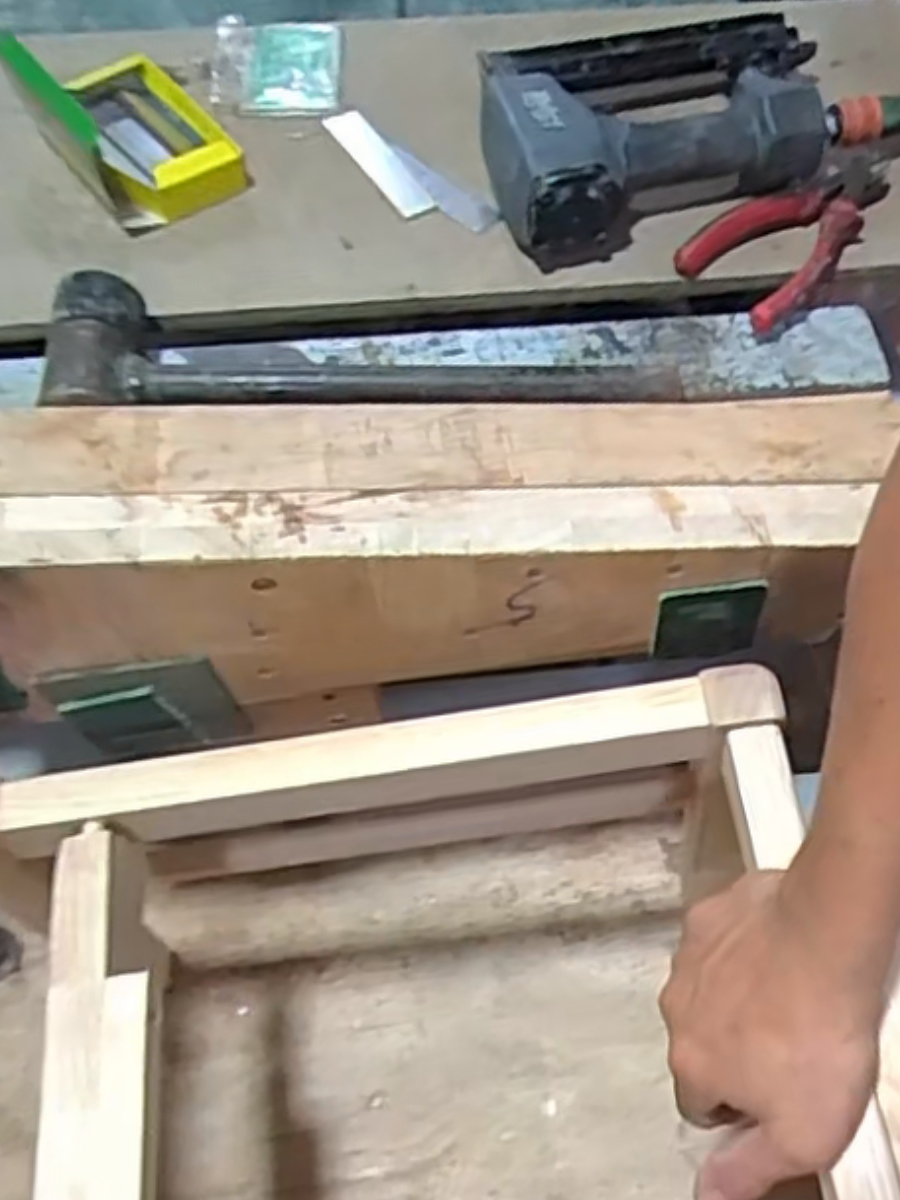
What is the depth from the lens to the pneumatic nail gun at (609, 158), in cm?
67.2
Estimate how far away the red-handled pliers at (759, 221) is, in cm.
66.1
